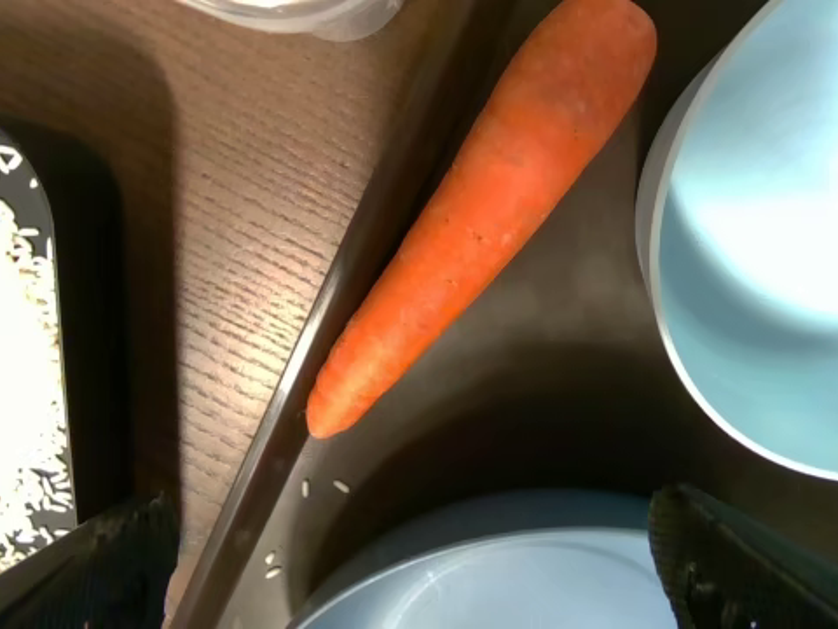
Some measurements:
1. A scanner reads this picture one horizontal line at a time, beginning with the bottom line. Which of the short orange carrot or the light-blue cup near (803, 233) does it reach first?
The light-blue cup
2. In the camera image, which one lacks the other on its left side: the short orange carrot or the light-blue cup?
The short orange carrot
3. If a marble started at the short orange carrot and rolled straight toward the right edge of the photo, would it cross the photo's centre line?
No
